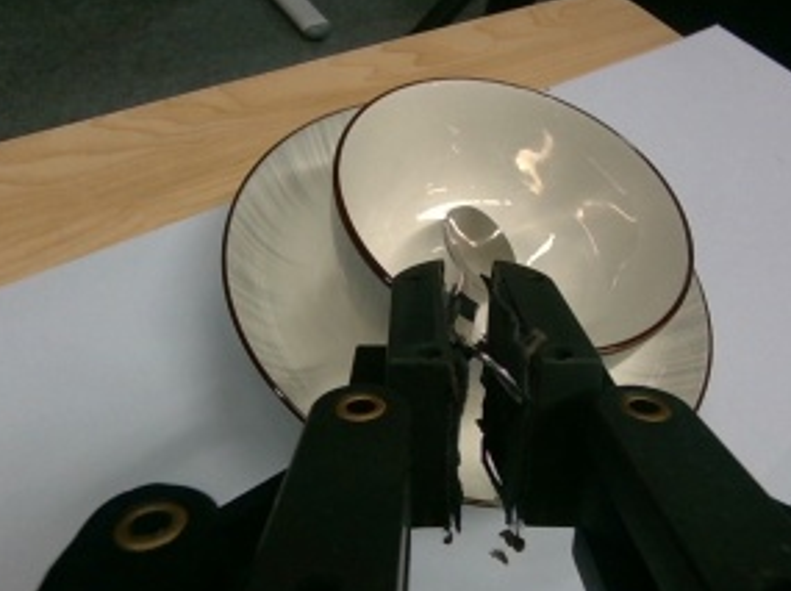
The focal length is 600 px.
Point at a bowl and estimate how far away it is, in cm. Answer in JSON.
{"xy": [453, 142], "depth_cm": 22.0}
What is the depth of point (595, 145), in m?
0.216
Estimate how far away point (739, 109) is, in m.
0.390
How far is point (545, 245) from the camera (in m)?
0.226
